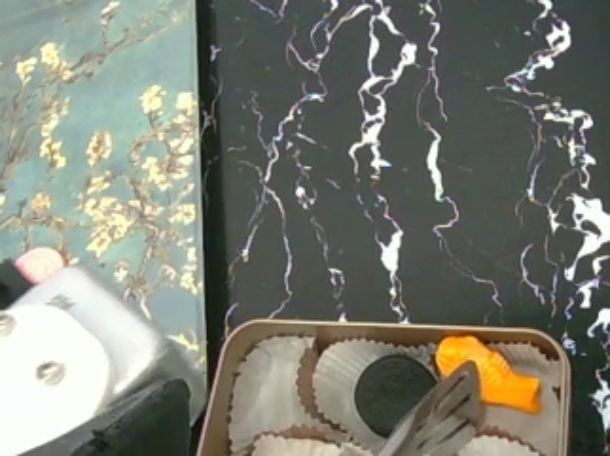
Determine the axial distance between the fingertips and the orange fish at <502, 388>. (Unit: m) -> 0.13 metres
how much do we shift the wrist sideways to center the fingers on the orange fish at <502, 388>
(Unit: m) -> right by 0.06 metres
